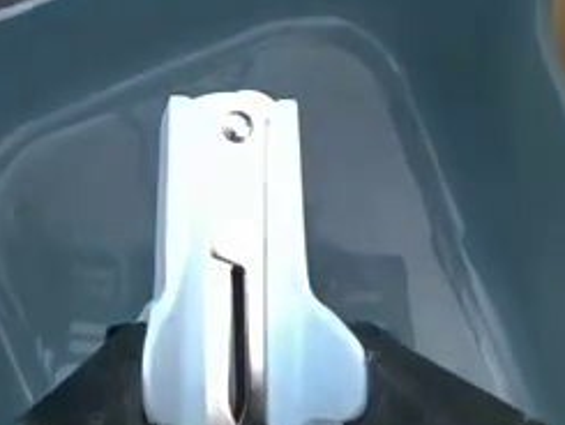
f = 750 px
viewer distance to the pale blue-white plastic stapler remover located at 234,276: 10.1cm
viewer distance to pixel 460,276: 18.3cm
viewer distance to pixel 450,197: 18.2cm
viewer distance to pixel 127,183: 17.4cm
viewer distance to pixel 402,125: 18.1cm
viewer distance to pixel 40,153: 17.1cm
